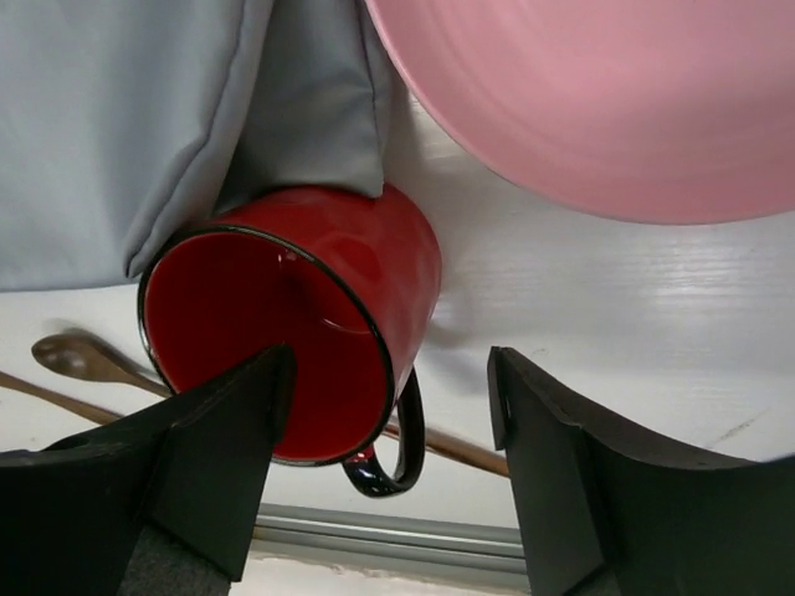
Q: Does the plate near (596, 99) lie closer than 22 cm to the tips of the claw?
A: Yes
